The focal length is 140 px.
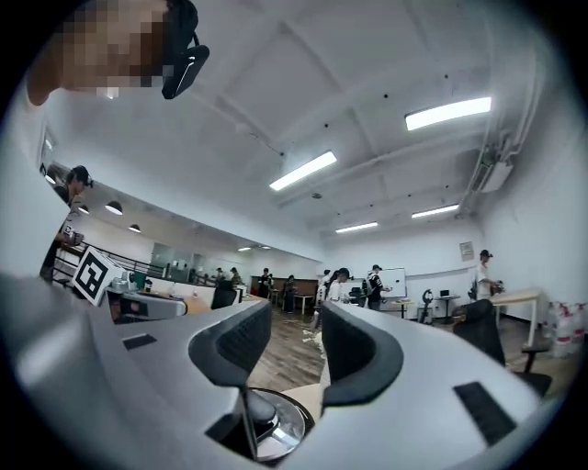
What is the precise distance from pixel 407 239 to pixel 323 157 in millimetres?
4134

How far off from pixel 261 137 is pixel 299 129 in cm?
76.1

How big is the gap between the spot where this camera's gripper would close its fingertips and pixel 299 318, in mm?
5178

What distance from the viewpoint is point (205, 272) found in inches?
169.44

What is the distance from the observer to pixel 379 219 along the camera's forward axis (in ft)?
14.195

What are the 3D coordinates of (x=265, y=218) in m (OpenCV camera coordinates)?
(-0.867, -0.420, 3.791)

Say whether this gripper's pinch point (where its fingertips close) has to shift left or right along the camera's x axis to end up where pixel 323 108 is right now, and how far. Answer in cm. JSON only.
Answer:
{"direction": "right", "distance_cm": 45.2}

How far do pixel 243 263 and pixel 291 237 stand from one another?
2395 millimetres

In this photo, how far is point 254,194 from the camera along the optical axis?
363.1 cm

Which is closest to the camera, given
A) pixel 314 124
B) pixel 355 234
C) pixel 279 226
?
pixel 314 124

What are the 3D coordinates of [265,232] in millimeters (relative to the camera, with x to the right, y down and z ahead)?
(-846, -34, 3709)

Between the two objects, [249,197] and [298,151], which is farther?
[249,197]

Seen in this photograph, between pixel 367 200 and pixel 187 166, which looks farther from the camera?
pixel 367 200

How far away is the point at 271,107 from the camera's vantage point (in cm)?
182.5

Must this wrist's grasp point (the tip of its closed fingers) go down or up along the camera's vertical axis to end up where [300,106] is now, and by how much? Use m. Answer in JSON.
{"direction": "up", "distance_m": 2.131}

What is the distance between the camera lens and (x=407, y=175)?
8.331 feet

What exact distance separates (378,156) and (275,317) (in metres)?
5.456

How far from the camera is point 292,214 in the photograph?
471.4 cm

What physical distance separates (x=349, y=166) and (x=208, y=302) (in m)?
4.014

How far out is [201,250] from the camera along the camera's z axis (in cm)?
447.6

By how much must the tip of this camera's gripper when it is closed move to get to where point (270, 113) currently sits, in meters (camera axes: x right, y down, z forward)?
(-0.433, -2.130, 1.809)

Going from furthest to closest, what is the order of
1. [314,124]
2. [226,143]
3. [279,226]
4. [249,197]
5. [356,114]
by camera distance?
[279,226]
[249,197]
[226,143]
[314,124]
[356,114]

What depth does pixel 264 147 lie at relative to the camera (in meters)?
2.558

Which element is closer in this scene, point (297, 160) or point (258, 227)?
point (297, 160)

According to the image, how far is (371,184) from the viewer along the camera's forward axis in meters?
3.047

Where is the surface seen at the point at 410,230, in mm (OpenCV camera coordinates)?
(3817, -103, 3871)

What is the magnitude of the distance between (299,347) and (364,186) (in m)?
3.872
